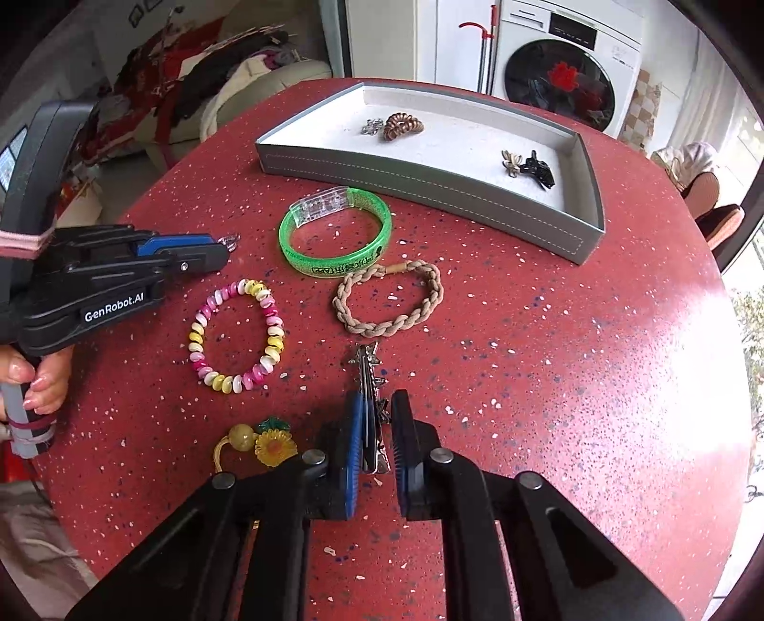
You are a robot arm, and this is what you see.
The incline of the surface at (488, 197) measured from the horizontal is 87°.
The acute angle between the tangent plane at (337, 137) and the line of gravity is 90°.
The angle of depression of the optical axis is 58°.
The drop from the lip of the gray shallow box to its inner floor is 31 mm.
